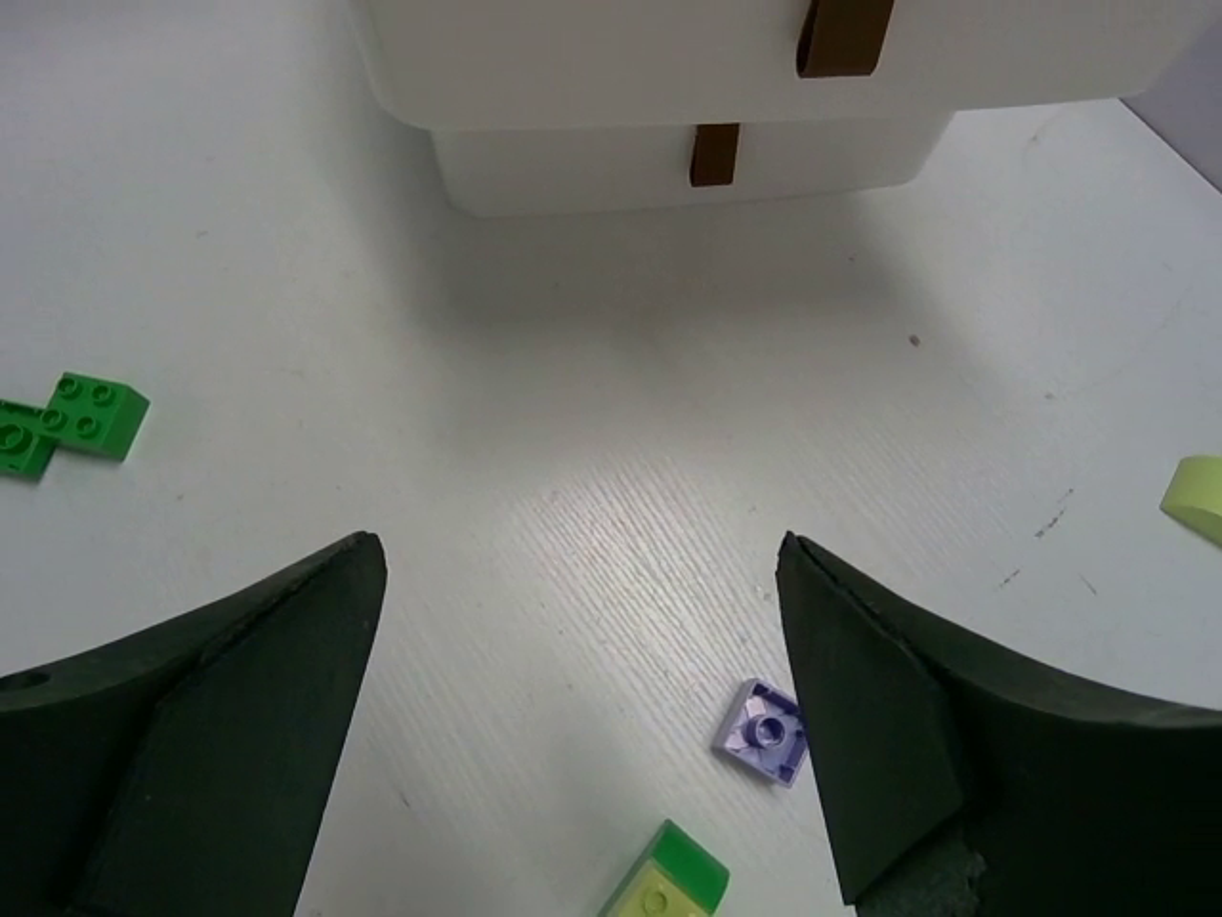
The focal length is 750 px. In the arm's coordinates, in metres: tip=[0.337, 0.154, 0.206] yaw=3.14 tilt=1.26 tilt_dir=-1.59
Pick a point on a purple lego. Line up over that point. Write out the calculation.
Purple lego: at (760, 734)
Spot straight below the gripper: (569, 666)
Gap right in the picture ≈ 0.078 m
Gap up in the picture ≈ -0.028 m
Picture right, in the arm's axes = (cos(yaw), sin(yaw)) = (cos(3.14), sin(3.14)) = (-1.000, 0.002)
Picture up, in the arm's axes = (-sin(yaw), cos(yaw)) = (-0.002, -1.000)
Move = gap right × picture right + gap up × picture up = 0.078 × (-1.000, 0.002) + (-0.028) × (-0.002, -1.000) = (-0.078, 0.028) m
New position = tip + move = (0.337, 0.154) + (-0.078, 0.028) = (0.259, 0.182) m
Length of the move = √((-0.078)² + 0.028²) = 0.083 m
Lined up before the move (within 0.02 m)? 0.083 ≥ 0.02, so no
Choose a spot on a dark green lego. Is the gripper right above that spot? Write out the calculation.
Dark green lego: at (27, 449)
Spot straight below the gripper: (569, 666)
Gap right in the picture ≈ -0.254 m
Gap up in the picture ≈ 0.093 m
Picture right, in the arm's axes = (cos(yaw), sin(yaw)) = (cos(3.14), sin(3.14)) = (-1.000, 0.002)
Picture up, in the arm's axes = (-sin(yaw), cos(yaw)) = (-0.002, -1.000)
Move = gap right × picture right + gap up × picture up = -0.254 × (-1.000, 0.002) + 0.093 × (-0.002, -1.000) = (0.254, -0.094) m
New position = tip + move = (0.337, 0.154) + (0.254, -0.094) = (0.591, 0.060) m
Length of the move = √(0.254² + (-0.094)²) = 0.271 m
Lined up (within 0.02 m)? 0.271 ≥ 0.02, so no
